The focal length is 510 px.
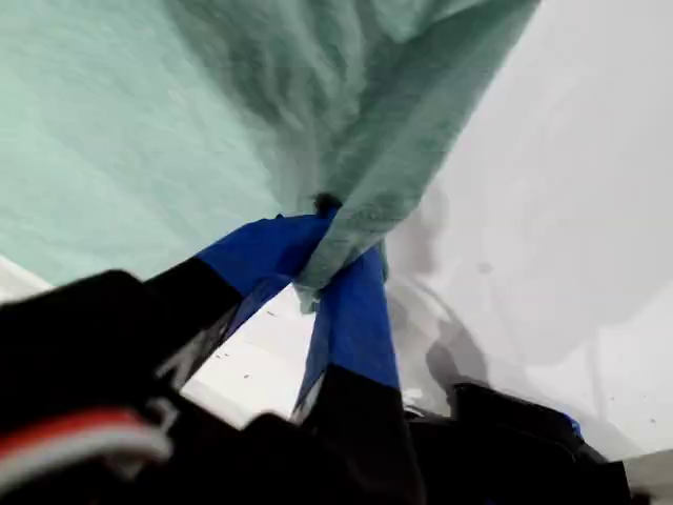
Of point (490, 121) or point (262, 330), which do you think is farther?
point (262, 330)

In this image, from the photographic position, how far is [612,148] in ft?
0.60

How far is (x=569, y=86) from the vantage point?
0.559 ft

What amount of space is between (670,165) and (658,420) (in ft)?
0.56

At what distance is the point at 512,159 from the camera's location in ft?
0.64

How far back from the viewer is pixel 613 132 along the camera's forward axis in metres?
0.18

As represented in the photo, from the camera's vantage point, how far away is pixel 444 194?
218 mm

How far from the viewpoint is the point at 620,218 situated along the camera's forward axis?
202 millimetres

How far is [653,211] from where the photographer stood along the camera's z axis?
0.20 meters

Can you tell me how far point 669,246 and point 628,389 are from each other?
103 mm

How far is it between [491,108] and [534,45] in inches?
0.97

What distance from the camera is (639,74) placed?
16.3cm

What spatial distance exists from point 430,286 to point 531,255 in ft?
0.18

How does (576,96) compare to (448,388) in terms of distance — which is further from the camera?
(448,388)

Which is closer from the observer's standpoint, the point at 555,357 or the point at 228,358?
the point at 555,357

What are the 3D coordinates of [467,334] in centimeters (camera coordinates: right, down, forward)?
(7.3, 4.5, 28.4)

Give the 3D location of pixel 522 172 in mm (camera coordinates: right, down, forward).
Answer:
(72, -31, 198)

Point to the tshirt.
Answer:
(106, 158)
